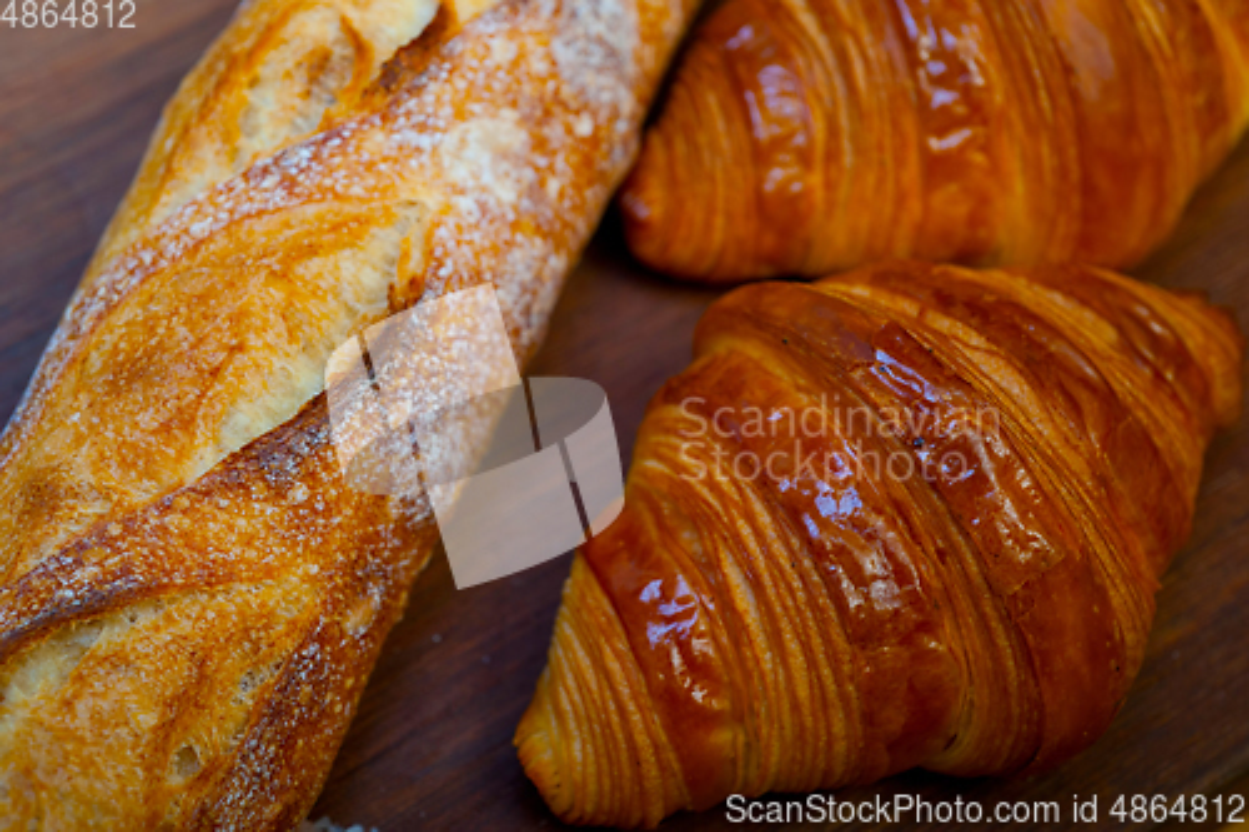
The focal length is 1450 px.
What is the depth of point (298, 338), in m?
0.251
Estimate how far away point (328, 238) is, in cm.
25.5
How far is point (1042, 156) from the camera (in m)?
0.283
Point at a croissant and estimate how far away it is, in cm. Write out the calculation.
Location: (880, 538)
Edges: (525, 763), (1230, 318)
Apparent span = sqrt((1230 - 525)^2 + (763 - 318)^2) = 834 px
True span: about 14.0 cm
Depth = focal length * true span / apparent span = 1450 * 14.0 / 834 = 24.3 cm
